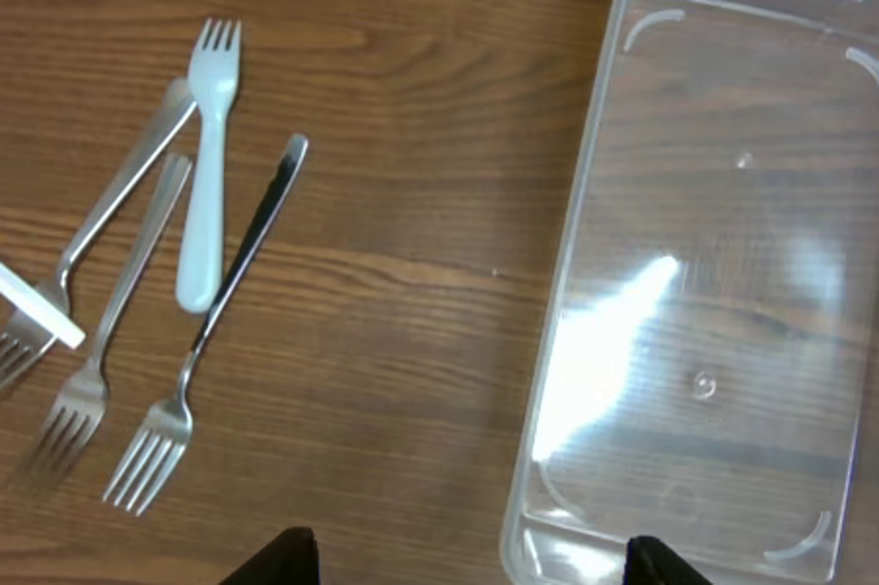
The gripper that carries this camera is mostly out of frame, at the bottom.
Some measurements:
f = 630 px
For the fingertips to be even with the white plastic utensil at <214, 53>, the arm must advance 28.6 cm.
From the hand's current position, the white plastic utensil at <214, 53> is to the left.
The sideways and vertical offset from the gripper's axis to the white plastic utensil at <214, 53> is 13.5 cm left and 6.0 cm up.
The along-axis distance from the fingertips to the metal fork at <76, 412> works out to 18.8 cm.
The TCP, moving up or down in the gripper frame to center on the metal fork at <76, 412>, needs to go 9.8 cm down.
